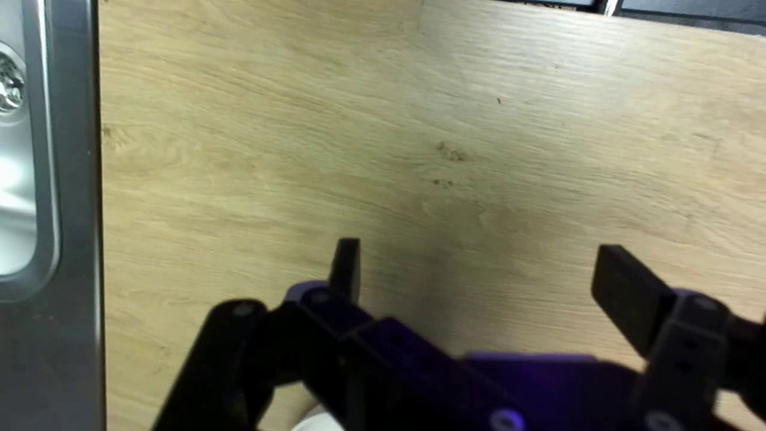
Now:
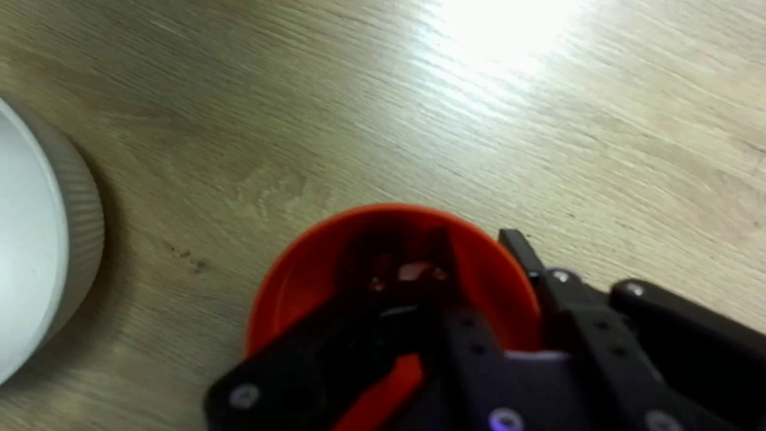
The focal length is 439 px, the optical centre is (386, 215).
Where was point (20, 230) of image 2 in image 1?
out of view
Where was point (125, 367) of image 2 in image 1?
out of view
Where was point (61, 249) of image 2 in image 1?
out of view
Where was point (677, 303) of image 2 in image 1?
on the gripper
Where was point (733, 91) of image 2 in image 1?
out of view
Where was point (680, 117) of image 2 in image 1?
out of view
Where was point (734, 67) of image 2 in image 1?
out of view
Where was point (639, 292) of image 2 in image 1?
on the gripper
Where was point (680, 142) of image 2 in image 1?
out of view
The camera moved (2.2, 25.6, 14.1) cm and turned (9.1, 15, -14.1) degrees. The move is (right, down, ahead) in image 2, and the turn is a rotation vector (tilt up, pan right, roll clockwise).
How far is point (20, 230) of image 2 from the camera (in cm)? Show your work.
Match in image 1: out of view, so can't triangulate
Estimated depth ≈ 23.0 cm
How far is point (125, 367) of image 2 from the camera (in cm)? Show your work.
Match in image 1: out of view, so can't triangulate
Estimated depth ≈ 24.1 cm
